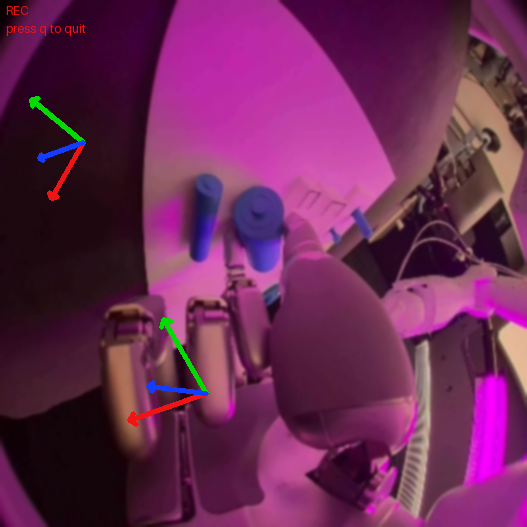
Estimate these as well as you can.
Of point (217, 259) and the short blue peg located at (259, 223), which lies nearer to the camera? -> the short blue peg located at (259, 223)
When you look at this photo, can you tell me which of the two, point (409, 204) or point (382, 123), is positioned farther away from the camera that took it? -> point (409, 204)
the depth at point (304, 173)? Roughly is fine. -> 132 mm
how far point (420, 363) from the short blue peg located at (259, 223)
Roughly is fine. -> 3618 mm
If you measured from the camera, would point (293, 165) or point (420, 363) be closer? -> point (293, 165)
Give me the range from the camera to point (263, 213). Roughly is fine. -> 112 mm
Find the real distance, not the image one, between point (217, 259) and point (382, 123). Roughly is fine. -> 194 mm
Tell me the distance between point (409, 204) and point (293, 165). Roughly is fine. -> 1792 mm
